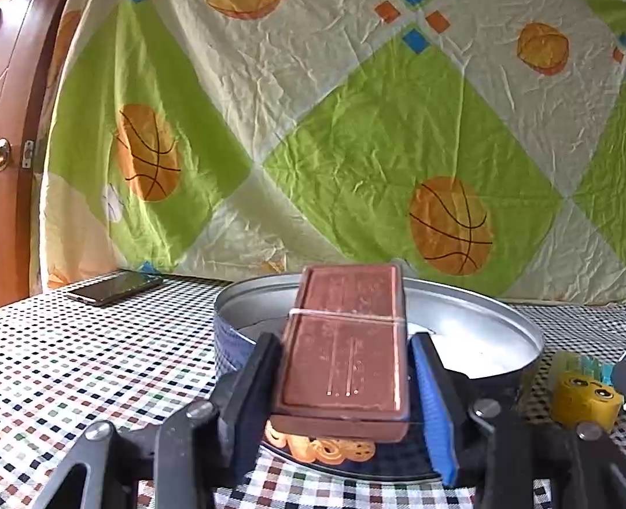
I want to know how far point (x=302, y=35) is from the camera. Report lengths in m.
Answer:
Roughly 0.501 m from the viewpoint.
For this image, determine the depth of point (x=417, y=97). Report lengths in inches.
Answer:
Around 20.2 in.
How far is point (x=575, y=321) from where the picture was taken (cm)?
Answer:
Somewhere near 47.3 cm.
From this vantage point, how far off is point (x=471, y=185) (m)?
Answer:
0.531 m or so.
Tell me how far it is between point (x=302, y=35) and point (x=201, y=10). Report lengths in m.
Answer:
About 0.193 m, straight-line.
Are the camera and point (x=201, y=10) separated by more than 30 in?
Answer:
no
